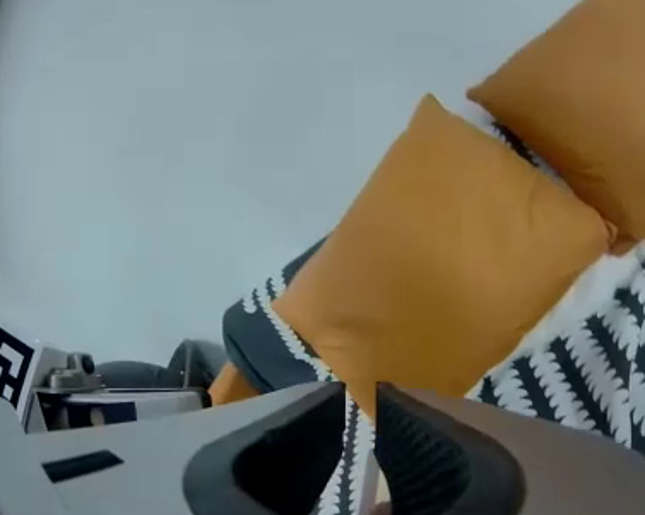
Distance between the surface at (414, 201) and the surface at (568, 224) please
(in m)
Roughly 0.235 metres in a straight line.
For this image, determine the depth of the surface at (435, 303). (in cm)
It's 32.4 centimetres away.
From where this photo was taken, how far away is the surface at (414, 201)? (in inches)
The depth is 14.9 inches.
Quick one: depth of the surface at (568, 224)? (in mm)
Depth: 267 millimetres.
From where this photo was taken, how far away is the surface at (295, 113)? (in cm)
That's 54.2 centimetres.
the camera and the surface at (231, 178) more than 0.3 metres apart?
yes
